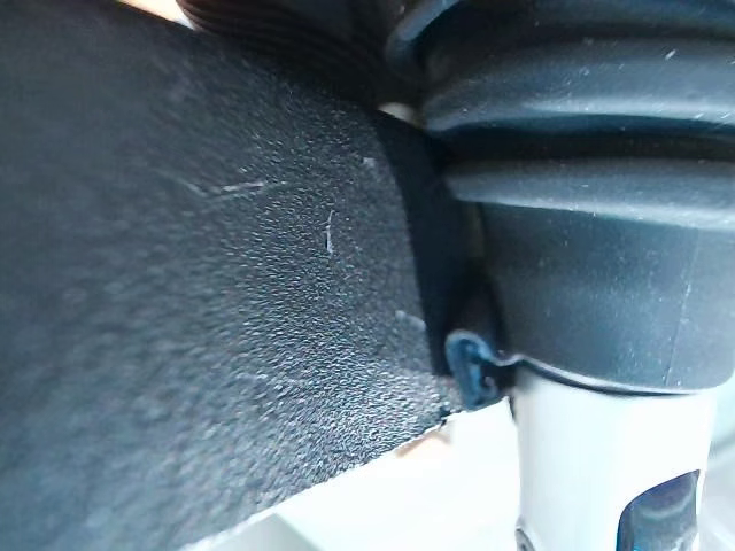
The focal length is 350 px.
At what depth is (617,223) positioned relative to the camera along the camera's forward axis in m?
0.062

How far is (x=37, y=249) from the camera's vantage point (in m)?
0.061

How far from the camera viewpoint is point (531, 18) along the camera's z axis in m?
0.070

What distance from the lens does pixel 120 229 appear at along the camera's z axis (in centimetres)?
6.9

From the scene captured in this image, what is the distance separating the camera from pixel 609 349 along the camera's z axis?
0.230ft

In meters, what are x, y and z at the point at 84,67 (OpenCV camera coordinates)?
(-0.057, -0.042, 0.067)

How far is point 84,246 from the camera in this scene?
65mm

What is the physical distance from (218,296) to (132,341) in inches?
0.69

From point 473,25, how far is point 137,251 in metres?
0.083

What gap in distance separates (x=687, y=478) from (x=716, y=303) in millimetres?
45

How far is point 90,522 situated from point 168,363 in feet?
0.094

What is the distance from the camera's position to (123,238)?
6.9 centimetres

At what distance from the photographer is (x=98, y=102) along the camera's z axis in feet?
0.224

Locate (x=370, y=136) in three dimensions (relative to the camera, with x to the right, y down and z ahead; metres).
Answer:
(-0.001, -0.028, 0.065)

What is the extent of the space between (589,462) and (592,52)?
0.095 m

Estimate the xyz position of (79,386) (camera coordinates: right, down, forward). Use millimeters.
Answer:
(-53, 18, 62)

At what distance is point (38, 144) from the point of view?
0.203 feet

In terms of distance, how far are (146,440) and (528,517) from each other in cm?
13.6
